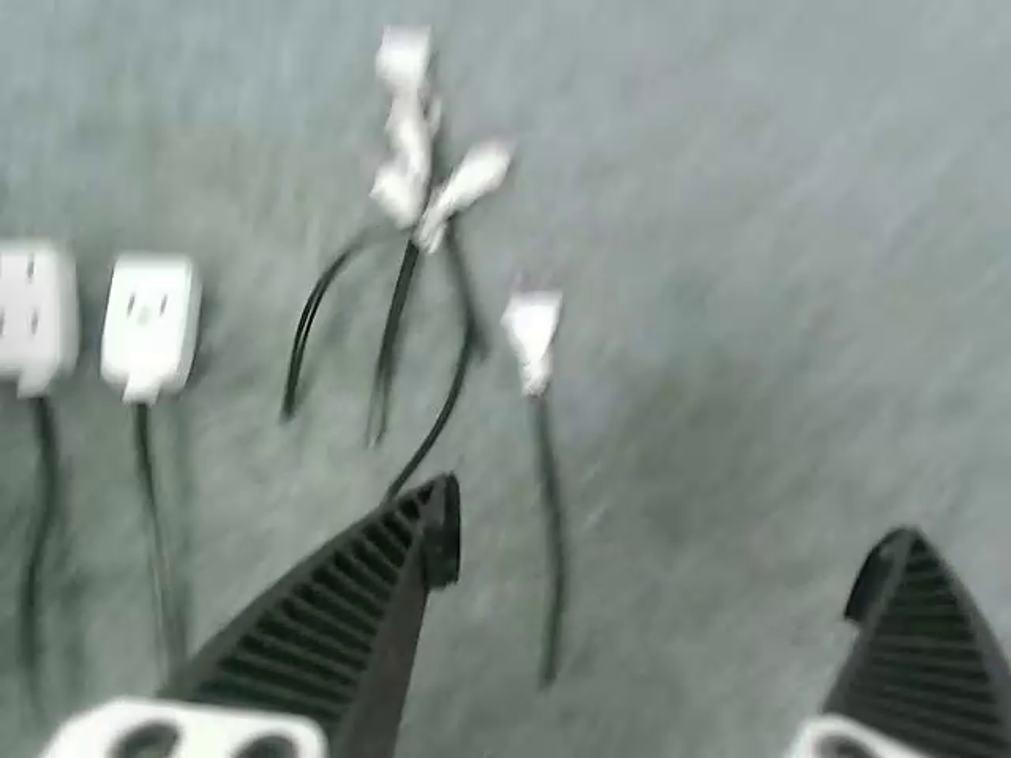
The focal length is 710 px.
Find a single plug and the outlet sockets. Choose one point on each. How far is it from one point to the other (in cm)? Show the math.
Single plug: pixel (534, 335), depth ≈ 31.8 cm
Outlet sockets: pixel (152, 326), depth ≈ 27.3 cm
Difference across the image ≈ 14.7 cm
Depth difference = 31.8 - 27.3 = 4.5 cm
Total distance = sqrt(difference across the image^2 + depth difference^2) = sqrt(14.7^2 + 4.5^2) = 15.4 cm
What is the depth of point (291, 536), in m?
0.280
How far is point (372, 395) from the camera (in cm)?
29.9
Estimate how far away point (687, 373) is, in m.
0.324
